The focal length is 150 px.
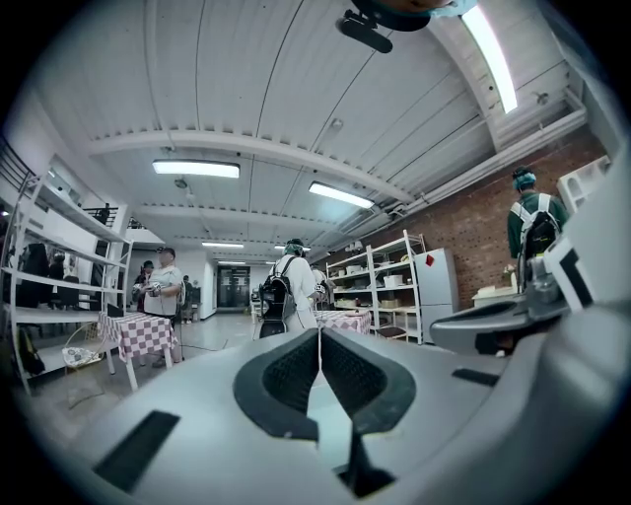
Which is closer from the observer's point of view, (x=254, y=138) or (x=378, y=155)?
(x=254, y=138)

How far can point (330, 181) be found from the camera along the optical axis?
8.200 feet

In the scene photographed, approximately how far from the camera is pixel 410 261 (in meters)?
2.339

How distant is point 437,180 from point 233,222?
15.795 ft

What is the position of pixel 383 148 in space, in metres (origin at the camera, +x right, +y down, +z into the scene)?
(0.943, -1.513, 1.781)

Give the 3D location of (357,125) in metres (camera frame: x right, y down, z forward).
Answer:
(0.489, -1.565, 1.461)

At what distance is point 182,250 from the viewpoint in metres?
4.323

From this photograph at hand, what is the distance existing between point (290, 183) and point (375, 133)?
5.180ft

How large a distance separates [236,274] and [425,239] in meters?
5.915

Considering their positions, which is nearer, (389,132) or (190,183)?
(389,132)

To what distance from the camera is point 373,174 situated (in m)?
2.320

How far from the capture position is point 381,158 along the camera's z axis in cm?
196.5

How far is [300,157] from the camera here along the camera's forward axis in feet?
5.685

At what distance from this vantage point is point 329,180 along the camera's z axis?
2456mm

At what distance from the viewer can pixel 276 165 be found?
203.8cm

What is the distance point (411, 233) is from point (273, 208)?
123.81 inches

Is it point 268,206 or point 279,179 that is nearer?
point 279,179
